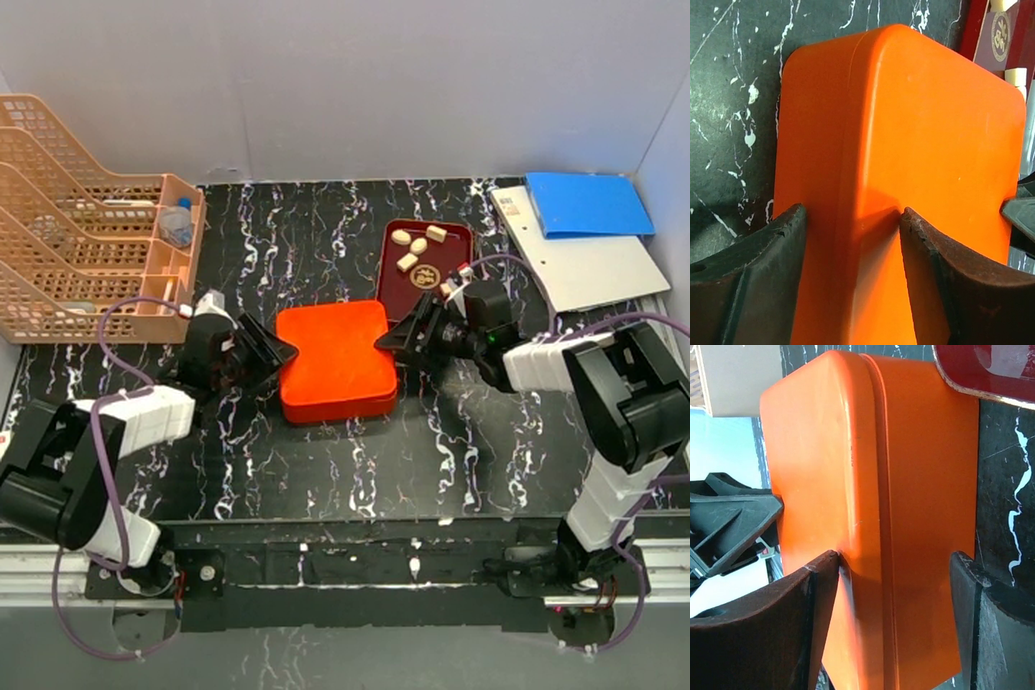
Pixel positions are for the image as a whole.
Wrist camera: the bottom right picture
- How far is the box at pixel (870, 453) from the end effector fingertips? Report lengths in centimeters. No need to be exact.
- 5 centimeters away.
